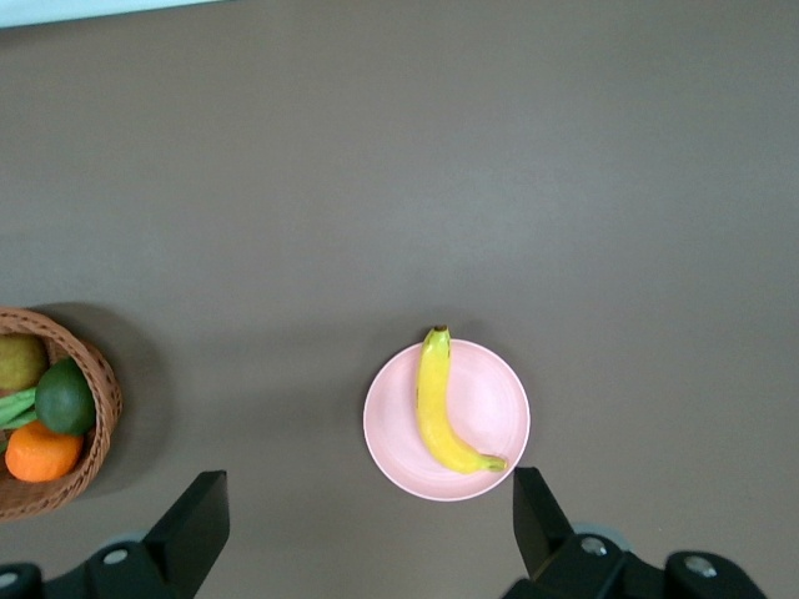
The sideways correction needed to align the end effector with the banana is 67 millimetres right.
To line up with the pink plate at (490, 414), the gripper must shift right.
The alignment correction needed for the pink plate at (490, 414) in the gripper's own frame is 121 millimetres right and 128 millimetres down.
